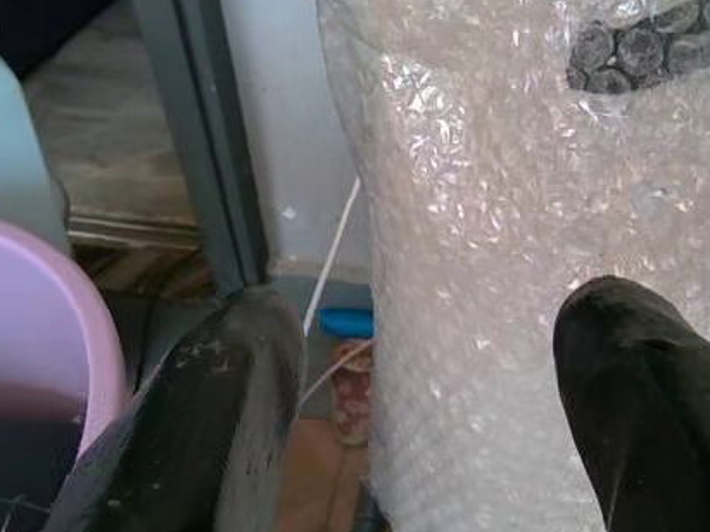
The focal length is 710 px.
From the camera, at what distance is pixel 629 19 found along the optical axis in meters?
0.16

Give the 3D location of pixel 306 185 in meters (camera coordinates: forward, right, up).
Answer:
(0.959, -0.064, 0.108)

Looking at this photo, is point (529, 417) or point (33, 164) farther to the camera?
point (33, 164)

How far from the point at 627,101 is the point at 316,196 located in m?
0.80

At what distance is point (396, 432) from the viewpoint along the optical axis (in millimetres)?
310

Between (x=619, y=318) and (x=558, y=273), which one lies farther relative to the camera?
(x=558, y=273)

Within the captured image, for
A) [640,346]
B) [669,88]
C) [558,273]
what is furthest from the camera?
[558,273]

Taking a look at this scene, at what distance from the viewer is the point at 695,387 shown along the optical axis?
0.07m

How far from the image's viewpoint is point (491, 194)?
8.05 inches

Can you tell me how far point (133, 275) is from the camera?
1.13 metres

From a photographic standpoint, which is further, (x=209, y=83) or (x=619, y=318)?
(x=209, y=83)

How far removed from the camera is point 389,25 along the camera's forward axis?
0.646 feet

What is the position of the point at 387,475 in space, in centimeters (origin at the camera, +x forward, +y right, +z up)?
(34.0, 1.7, -10.3)

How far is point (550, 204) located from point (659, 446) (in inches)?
5.32

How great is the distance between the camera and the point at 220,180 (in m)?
0.93

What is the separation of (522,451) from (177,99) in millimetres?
723

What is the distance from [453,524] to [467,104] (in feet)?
0.63

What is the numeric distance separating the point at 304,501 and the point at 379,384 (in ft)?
2.08

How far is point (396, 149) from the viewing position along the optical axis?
220 millimetres

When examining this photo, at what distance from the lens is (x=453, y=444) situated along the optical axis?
0.900 ft

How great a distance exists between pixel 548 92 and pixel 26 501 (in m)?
0.35

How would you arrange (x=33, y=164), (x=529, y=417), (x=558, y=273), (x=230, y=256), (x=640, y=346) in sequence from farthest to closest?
(x=230, y=256) → (x=33, y=164) → (x=529, y=417) → (x=558, y=273) → (x=640, y=346)

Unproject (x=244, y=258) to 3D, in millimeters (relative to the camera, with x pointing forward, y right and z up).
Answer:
(1003, -154, 10)
